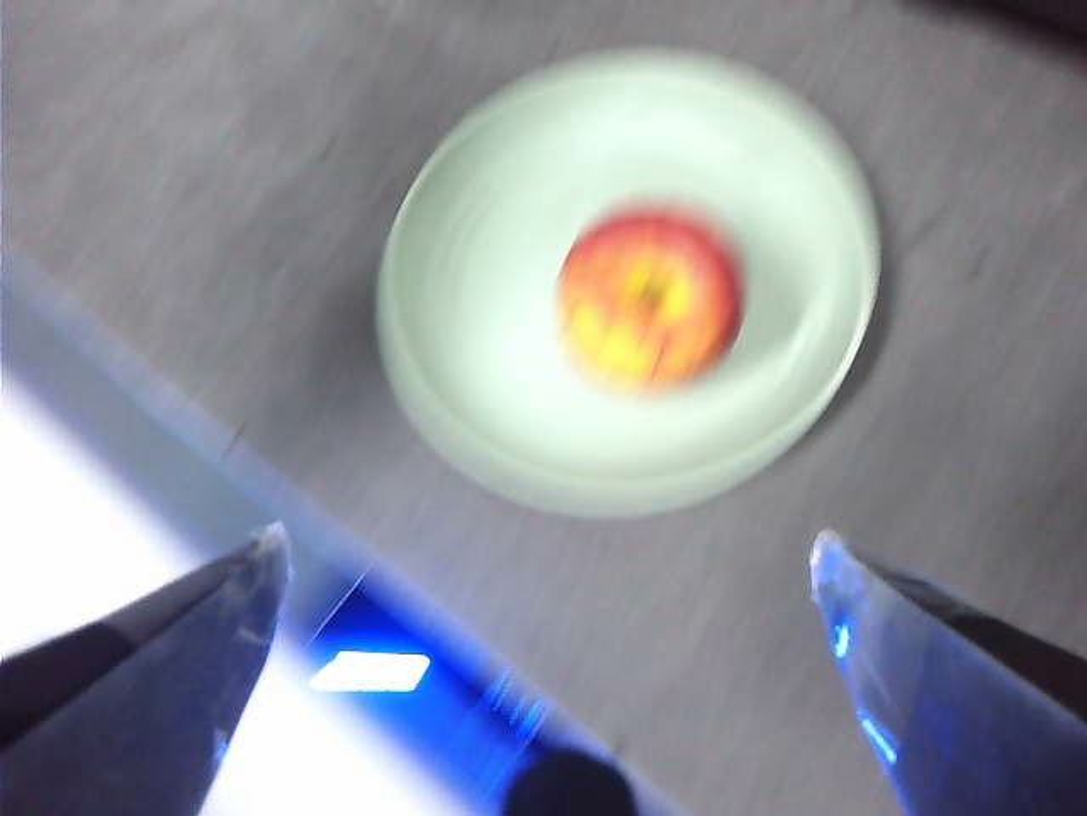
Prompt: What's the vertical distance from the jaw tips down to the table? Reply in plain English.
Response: The fingertips are 17.7 centimetres off the table.

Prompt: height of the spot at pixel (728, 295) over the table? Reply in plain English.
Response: The spot at pixel (728, 295) is 6.0 centimetres above the table.

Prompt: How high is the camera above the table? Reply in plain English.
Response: The lens's height over the table is 31.0 centimetres.

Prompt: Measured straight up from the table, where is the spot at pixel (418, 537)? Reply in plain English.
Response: Measured up from the table, the spot at pixel (418, 537) is at 0.0 centimetres.

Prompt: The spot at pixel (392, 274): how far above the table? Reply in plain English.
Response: Relative to the table, the height of the spot at pixel (392, 274) is 1.6 centimetres.

